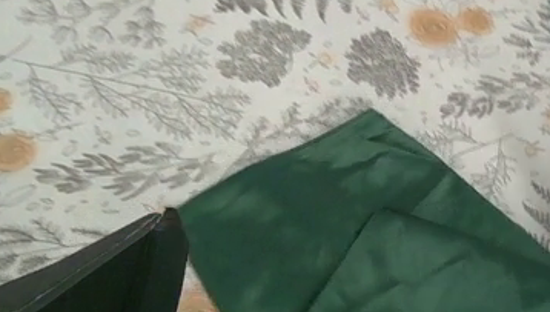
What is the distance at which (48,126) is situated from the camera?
17.73 inches

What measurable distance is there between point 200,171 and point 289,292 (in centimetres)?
9.9

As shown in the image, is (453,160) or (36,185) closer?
(36,185)

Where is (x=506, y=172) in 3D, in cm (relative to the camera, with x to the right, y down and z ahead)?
(16.9, 1.2, 46.5)

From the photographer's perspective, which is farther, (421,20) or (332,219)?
(421,20)

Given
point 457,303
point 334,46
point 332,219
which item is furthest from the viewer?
point 334,46

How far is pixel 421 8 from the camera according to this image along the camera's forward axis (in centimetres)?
52.8

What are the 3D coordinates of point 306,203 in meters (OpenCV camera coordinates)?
(0.022, 0.031, 0.439)

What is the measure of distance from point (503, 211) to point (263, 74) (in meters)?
0.198

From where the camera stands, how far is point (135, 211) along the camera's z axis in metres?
0.429

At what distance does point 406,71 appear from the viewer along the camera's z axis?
1.635 ft

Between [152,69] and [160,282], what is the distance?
35.5 cm

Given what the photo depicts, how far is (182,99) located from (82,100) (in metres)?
0.064

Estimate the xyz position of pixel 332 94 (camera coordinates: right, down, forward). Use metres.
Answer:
(0.043, -0.045, 0.482)

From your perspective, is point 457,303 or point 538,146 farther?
point 538,146

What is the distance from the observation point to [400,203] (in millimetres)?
443

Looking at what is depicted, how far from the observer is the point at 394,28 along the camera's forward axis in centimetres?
51.6

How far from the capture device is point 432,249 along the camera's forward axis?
423 mm

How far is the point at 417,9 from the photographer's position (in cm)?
52.7

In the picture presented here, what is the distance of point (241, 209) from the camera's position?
43.3 centimetres

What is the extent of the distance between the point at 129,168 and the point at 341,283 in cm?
15.4

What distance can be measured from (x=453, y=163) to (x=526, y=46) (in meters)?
0.136

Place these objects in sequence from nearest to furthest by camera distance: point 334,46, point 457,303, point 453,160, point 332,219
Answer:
point 457,303
point 332,219
point 453,160
point 334,46
